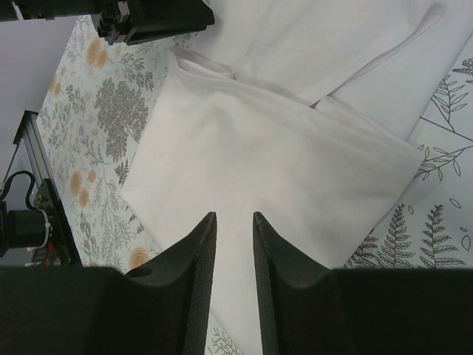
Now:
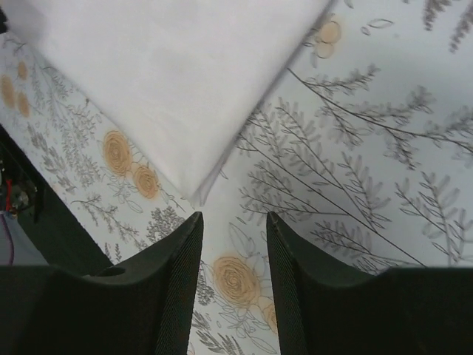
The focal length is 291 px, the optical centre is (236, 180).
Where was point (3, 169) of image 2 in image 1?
[50, 235]
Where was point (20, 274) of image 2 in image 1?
on the gripper
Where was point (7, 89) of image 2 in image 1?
[75, 181]
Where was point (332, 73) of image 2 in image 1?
hidden
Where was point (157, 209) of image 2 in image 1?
hidden
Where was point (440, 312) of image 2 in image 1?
on the gripper
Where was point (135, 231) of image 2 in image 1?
hidden
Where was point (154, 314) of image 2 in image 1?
on the gripper
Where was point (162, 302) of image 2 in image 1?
on the gripper
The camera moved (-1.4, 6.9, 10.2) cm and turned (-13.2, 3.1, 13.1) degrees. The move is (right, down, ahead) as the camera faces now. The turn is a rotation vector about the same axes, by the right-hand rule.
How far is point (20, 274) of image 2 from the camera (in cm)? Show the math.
In image 1: it moves with the camera, so can't triangulate
Depth ≈ 3.4 cm
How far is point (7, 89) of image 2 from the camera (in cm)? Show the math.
In image 1: (75, 181)
Lens distortion: small
Without the rotation = (75, 181) rotated by (13.2, -3.1, -13.1) degrees = (49, 153)
Parallax in y = 153 - 89 = 64 px
Pixels from centre = 153 - 180 = -27 px
Depth = (focal length · move down - pixels from centre · move ahead) / parallax = (291 · 6.9 - (-27) · 10.2) / 64 = (2007.9 - (-275.4)) / 64 = 2283.3 / 64 = 35.7 cm
